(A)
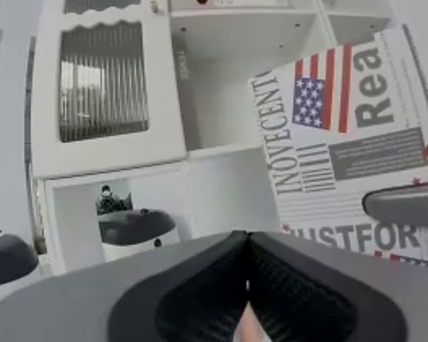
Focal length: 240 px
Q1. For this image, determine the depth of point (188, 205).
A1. It's 154.2 cm away.

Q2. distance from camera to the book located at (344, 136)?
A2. Depth: 21.7 cm.

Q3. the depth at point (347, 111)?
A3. That's 20.8 cm.

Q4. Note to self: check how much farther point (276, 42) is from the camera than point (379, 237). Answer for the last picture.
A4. Around 44.4 cm, I think.

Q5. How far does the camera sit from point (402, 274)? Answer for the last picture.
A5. Estimated at 6.7 cm.

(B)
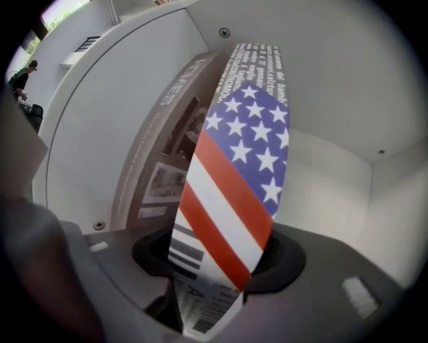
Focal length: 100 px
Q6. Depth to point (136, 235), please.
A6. The camera is 7.6 cm from point (136, 235).

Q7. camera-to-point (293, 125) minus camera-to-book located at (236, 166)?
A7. Roughly 12.7 cm.

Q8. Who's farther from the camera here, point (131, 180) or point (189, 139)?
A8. Probably point (189, 139).

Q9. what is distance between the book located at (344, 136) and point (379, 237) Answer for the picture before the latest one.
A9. Roughly 10.9 cm.

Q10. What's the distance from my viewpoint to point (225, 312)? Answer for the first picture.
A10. Roughly 10.1 cm.

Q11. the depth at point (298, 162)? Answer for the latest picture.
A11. I'd estimate 16.1 cm.

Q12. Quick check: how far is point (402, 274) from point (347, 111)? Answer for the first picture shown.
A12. About 18.1 cm, straight-line.

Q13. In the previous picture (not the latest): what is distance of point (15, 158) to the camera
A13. Around 157.0 cm.

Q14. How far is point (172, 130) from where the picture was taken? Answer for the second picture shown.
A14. It's roughly 8.0 cm from the lens.

